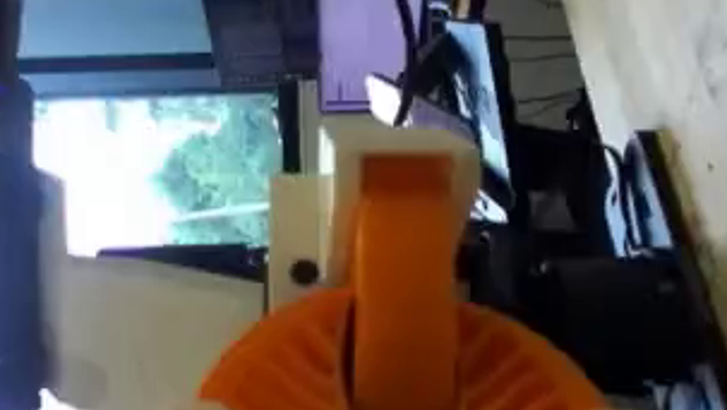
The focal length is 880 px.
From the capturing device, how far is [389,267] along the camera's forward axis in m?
0.151

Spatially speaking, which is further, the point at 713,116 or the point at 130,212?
the point at 130,212

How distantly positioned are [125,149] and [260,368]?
332.9cm

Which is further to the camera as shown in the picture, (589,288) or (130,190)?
(130,190)

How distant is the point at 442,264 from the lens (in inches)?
5.97

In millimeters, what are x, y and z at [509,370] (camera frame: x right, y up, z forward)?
(25, -28, 146)

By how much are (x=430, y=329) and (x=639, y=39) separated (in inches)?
15.51

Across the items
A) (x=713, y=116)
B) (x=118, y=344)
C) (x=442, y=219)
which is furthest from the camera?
(x=713, y=116)

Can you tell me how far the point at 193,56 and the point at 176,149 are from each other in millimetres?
370

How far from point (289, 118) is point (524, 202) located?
2.617 m

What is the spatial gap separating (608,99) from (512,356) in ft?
1.408

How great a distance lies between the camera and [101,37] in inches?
135.92

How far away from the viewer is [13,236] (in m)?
0.344

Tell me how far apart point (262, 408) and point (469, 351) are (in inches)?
1.52

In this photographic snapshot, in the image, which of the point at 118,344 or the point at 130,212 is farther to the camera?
the point at 130,212

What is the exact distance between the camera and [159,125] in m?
3.402

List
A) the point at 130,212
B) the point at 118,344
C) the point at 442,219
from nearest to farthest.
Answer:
the point at 442,219 < the point at 118,344 < the point at 130,212

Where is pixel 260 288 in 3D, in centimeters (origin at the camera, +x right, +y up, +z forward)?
(-3.9, -3.2, 33.0)

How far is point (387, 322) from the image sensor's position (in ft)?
0.478

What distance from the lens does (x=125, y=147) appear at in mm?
3354

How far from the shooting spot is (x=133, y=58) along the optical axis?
340.9cm

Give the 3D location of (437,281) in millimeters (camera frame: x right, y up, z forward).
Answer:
(13, -13, 150)

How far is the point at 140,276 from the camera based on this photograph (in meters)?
0.339
